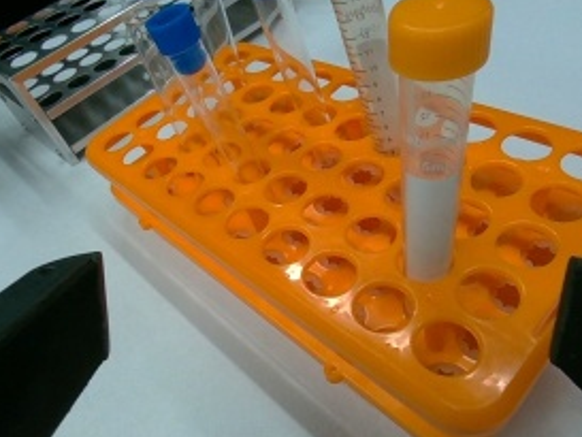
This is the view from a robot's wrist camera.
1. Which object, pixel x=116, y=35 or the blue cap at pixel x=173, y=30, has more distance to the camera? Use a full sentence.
Between the blue cap at pixel x=173, y=30 and pixel x=116, y=35, the one that lies farther from the camera is pixel x=116, y=35.
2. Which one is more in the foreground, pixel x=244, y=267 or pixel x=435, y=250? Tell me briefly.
Depth-wise, of pixel x=244, y=267 and pixel x=435, y=250, the nearer is pixel x=435, y=250.
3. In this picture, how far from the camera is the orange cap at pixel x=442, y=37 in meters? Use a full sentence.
In camera coordinates, the orange cap at pixel x=442, y=37 has a depth of 0.093 m.
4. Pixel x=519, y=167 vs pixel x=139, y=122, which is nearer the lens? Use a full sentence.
Checking pixel x=519, y=167 against pixel x=139, y=122, the one with less depth is pixel x=519, y=167.
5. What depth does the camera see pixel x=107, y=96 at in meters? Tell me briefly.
The photo places pixel x=107, y=96 at a depth of 0.346 m.
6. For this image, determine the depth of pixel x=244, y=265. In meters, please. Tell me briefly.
The depth of pixel x=244, y=265 is 0.172 m.
